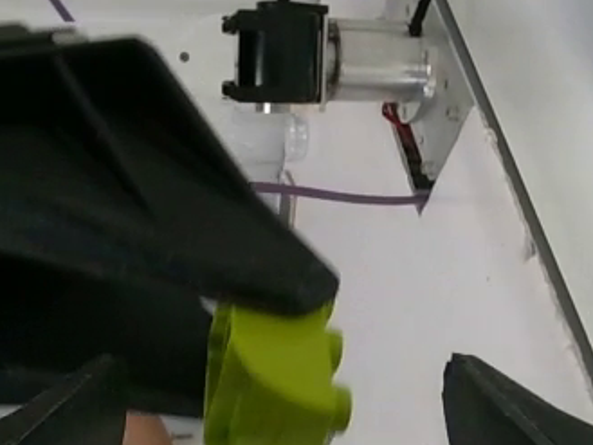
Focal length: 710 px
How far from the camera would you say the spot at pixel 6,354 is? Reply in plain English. The camera is separated from the spot at pixel 6,354 by 15.7 cm.
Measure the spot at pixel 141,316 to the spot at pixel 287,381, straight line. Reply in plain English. The 3D distance between the spot at pixel 141,316 and the spot at pixel 287,381 comes to 6.0 cm.
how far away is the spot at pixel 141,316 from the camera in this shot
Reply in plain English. The spot at pixel 141,316 appears at a camera distance of 17.4 cm.
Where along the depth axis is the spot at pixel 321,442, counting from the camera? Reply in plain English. The spot at pixel 321,442 lies at roughly 12.8 cm from the camera.
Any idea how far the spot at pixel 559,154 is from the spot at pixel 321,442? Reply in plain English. The estimated distance from the spot at pixel 321,442 to the spot at pixel 559,154 is 33.0 cm.
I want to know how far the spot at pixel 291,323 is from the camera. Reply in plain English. The camera is separated from the spot at pixel 291,323 by 13.8 cm.
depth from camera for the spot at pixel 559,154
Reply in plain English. The distance from the camera to the spot at pixel 559,154 is 41.2 cm.
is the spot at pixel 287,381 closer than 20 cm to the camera Yes.
